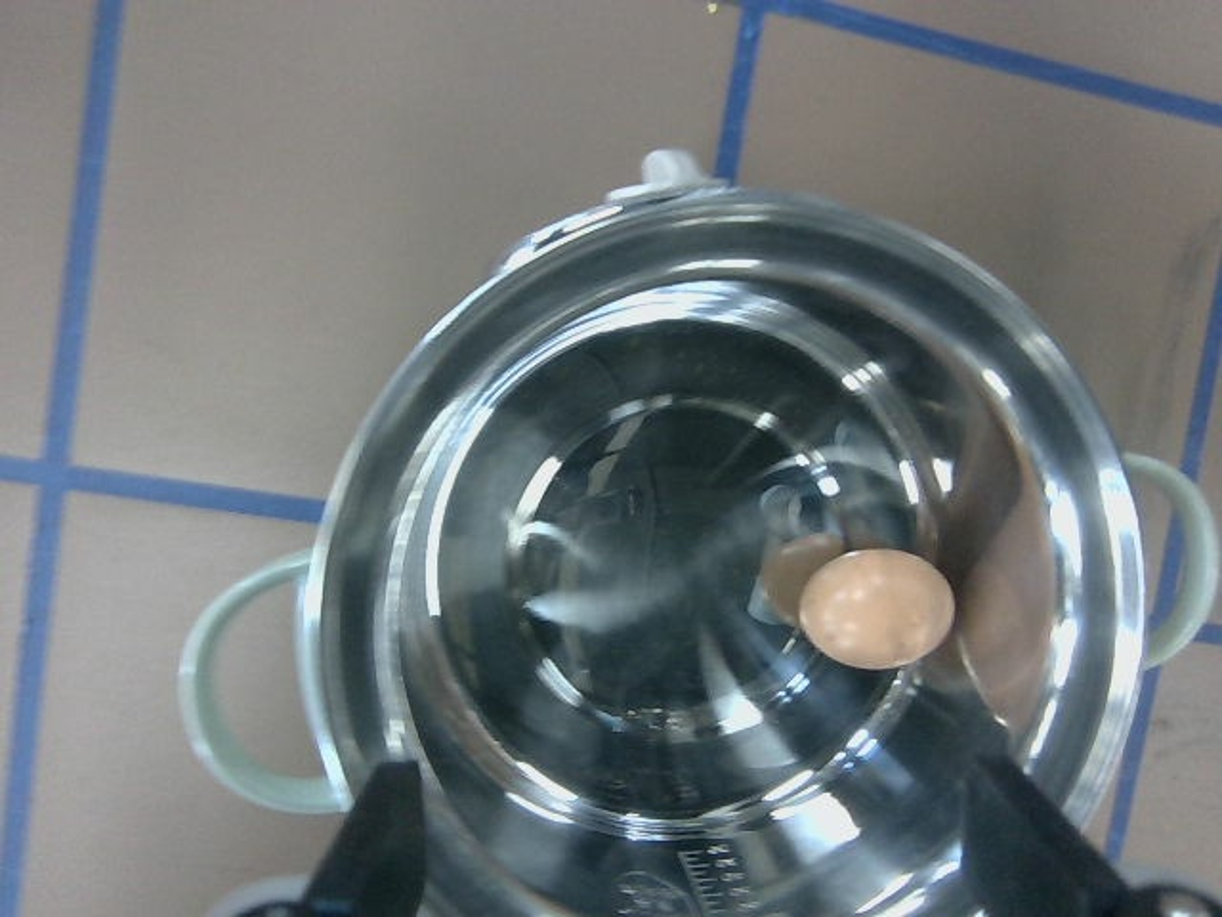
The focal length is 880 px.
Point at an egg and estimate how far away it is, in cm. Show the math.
Pixel: (875, 606)
Endpoints: (799, 609), (953, 609)
Size in pixels = 953 − 799 = 154 px
Real size ≈ 5.4 cm
Depth = focal length × real size / size in pixels = 880 × 5.4 / 154 = 30.9 cm
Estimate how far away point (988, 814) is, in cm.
13.5
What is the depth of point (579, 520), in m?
0.33
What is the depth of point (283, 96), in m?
0.33
